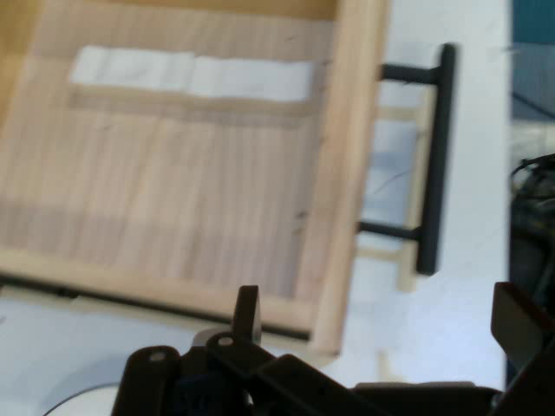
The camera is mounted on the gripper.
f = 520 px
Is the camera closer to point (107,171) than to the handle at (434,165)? No
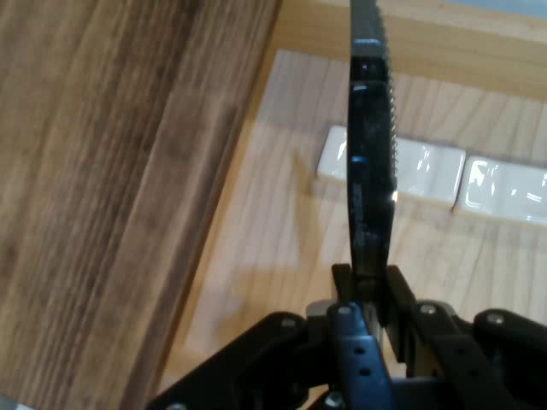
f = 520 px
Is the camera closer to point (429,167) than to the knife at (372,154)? No
